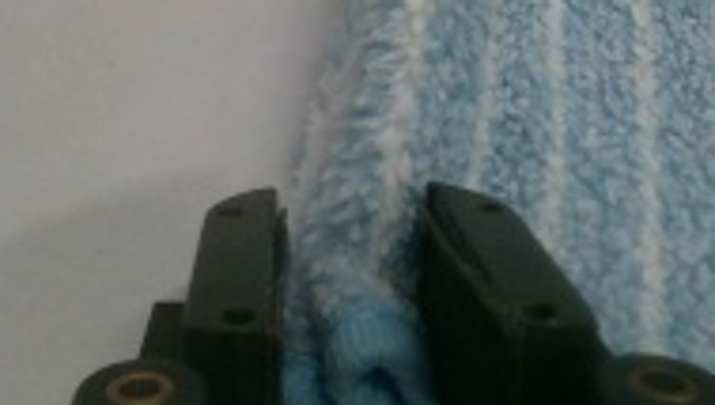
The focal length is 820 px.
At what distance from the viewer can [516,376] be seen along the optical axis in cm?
7.1

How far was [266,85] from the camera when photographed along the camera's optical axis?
12.8 centimetres

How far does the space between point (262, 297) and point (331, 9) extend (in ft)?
0.250

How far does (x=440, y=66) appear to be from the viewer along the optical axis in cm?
10.6

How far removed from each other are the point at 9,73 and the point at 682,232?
96 mm

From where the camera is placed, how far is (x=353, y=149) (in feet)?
0.319

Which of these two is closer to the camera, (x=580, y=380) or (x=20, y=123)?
(x=580, y=380)

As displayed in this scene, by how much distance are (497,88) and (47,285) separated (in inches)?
2.56

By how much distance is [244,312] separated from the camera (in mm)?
72

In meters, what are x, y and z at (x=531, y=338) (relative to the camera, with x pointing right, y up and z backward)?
(0.014, -0.011, -0.071)

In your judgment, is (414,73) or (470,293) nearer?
(470,293)

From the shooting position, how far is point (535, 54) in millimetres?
116

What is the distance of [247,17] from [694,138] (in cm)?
6.9

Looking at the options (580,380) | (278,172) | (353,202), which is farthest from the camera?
(278,172)

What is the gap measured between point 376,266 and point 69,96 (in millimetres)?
55

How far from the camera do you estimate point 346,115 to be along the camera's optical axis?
0.100 metres

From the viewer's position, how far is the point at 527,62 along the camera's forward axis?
0.376 ft

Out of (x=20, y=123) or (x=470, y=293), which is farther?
(x=20, y=123)

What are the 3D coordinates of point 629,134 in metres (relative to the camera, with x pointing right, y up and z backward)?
(0.037, 0.009, -0.119)

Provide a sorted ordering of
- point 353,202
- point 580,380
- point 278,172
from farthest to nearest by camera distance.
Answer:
point 278,172, point 353,202, point 580,380

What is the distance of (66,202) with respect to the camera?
0.362ft

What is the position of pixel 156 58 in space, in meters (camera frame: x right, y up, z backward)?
(-0.031, 0.022, -0.123)
